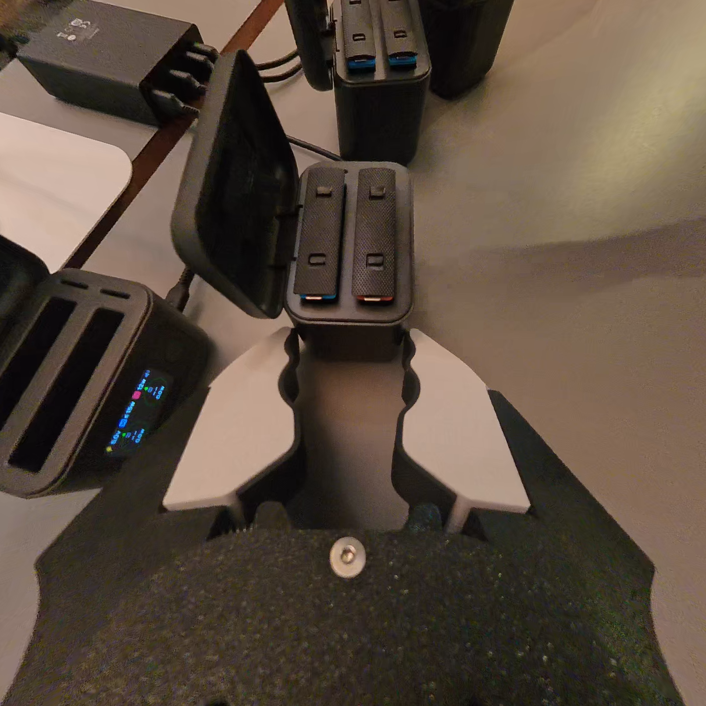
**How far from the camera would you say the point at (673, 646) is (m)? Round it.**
0.11 metres

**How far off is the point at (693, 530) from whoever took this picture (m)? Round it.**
0.12 metres

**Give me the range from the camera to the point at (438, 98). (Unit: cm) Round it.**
21 centimetres

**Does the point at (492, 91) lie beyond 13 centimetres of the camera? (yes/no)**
Yes

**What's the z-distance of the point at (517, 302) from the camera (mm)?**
157 millimetres

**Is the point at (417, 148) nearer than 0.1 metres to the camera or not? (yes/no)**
No

